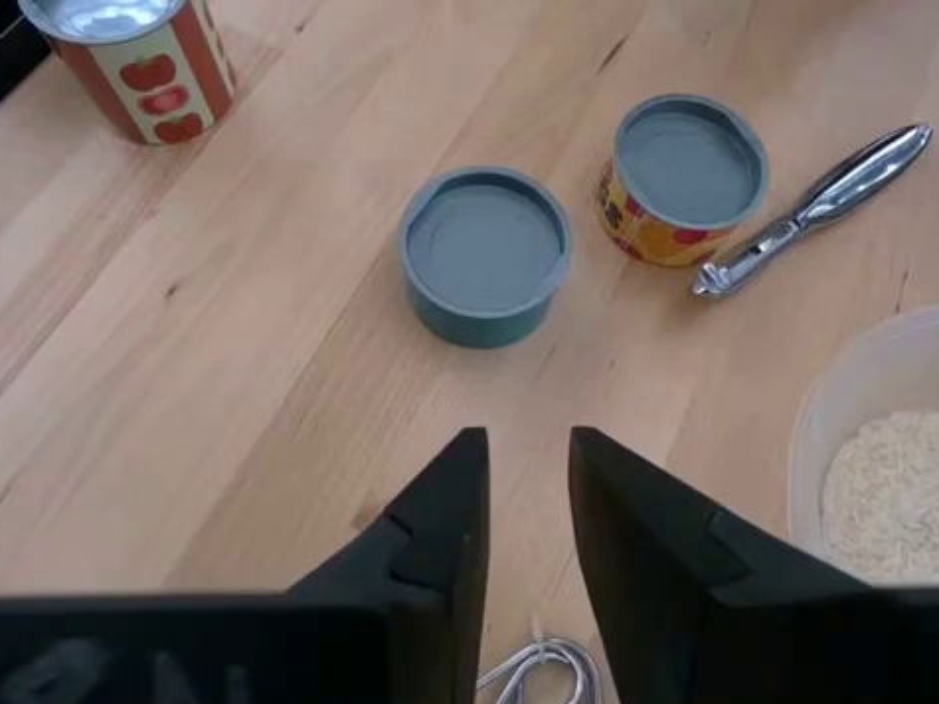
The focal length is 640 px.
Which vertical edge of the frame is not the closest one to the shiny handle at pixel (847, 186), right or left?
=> Left.
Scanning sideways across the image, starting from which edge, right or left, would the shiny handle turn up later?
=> Left.
